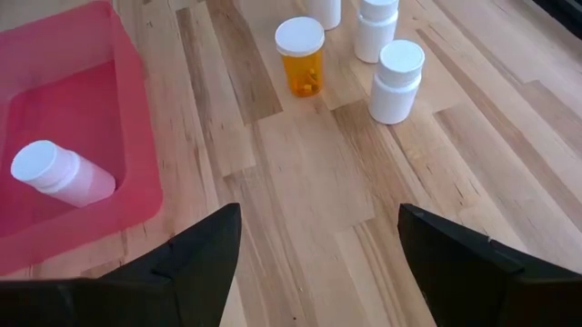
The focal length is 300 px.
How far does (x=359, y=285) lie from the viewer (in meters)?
0.23

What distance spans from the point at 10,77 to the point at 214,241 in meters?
0.44

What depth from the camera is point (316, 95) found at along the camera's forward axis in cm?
31.5

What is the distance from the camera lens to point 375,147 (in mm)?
279

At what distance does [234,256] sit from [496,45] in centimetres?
36.2

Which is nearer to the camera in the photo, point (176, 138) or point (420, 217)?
point (420, 217)

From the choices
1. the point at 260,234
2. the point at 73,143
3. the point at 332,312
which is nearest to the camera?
the point at 332,312

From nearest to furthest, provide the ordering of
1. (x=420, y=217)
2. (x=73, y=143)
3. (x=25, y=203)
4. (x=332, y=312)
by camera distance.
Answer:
(x=420, y=217)
(x=332, y=312)
(x=25, y=203)
(x=73, y=143)

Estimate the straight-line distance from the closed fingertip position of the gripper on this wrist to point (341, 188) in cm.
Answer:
15.8

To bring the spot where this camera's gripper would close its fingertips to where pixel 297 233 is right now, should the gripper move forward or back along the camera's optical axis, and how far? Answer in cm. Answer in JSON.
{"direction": "forward", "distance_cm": 14.1}

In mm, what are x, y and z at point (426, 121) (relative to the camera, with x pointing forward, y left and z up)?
(286, -127, 42)

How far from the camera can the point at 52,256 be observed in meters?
0.27

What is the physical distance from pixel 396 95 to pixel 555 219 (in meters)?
0.16

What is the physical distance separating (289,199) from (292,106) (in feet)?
0.34

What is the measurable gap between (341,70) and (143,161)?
0.730ft

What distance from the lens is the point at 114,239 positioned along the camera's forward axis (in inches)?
10.49

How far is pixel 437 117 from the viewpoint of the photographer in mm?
286

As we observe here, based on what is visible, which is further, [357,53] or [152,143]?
[357,53]

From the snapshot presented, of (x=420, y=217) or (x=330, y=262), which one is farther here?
(x=330, y=262)

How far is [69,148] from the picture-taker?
1.050ft

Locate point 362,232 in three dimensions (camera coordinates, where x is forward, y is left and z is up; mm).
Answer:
(244, -55, -57)

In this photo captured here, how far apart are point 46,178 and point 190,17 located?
281 millimetres

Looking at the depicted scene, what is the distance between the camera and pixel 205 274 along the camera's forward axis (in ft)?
0.24

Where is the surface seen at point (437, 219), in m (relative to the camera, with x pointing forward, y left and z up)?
(0.091, -0.044, -0.017)

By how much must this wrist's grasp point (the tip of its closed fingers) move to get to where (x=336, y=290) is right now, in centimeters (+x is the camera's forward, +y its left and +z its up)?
(11.8, -2.1, -7.9)

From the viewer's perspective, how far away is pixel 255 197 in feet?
0.89

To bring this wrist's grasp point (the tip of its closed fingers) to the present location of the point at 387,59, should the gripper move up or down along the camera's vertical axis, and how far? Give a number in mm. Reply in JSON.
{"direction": "up", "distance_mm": 102}
